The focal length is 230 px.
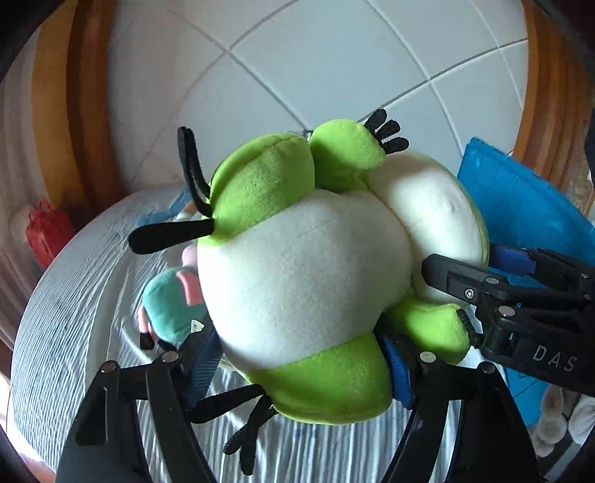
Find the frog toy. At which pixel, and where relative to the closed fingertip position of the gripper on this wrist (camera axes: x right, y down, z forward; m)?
(304,266), offset (0.003, -0.029, -0.048)

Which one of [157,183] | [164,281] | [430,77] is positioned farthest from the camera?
[157,183]

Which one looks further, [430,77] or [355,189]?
[430,77]

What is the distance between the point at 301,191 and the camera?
9.1cm

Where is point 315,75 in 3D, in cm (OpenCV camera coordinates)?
(5.0, -47.7, 48.6)

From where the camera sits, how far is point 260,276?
8.1cm

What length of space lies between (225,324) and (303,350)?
3.1 centimetres

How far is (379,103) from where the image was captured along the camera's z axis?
52.6 cm

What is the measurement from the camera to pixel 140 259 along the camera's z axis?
0.401m

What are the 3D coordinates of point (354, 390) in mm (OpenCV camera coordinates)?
(21, 51, 71)

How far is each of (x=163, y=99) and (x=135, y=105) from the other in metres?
0.117

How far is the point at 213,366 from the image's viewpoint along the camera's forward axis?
8.1cm

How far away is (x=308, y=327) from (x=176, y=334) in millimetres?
245

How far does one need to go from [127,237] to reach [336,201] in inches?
22.17

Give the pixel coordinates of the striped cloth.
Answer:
(75, 304)

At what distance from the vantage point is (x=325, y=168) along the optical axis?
0.334ft

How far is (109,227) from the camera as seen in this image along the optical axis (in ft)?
1.563

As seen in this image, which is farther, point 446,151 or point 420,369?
point 446,151

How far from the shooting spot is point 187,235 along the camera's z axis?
0.252 feet
